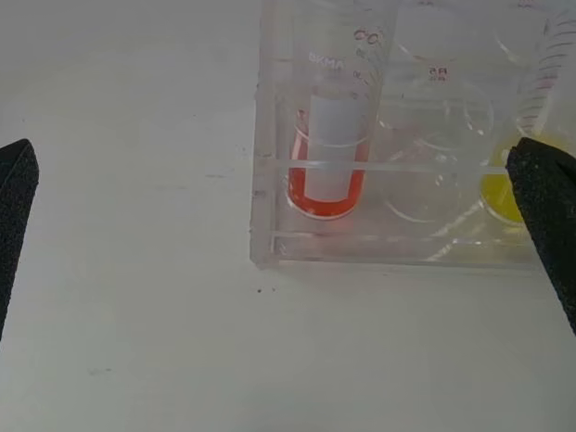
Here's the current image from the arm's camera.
lens-to-red tube near (328, 134) distance (inches) = 8.7
farther from camera (the spot at (107, 95) vs the spot at (40, 272)) = spot at (107, 95)
true distance the spot at (428, 74) to the red tube near (328, 134) (inches) = 4.2
depth of the spot at (196, 114) (inches) = 11.3
